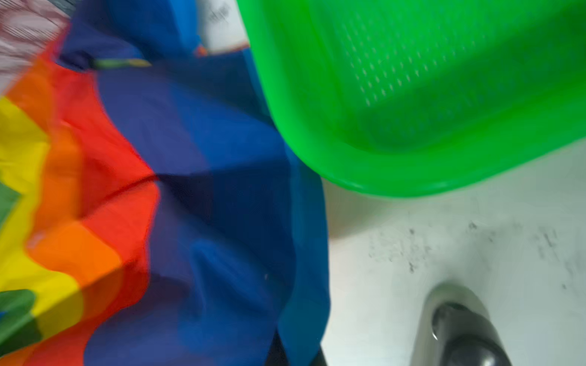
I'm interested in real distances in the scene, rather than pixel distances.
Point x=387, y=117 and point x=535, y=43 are 10.0 cm apart.
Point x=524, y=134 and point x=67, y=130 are 36.7 cm apart.
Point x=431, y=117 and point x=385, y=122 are 3.1 cm apart.
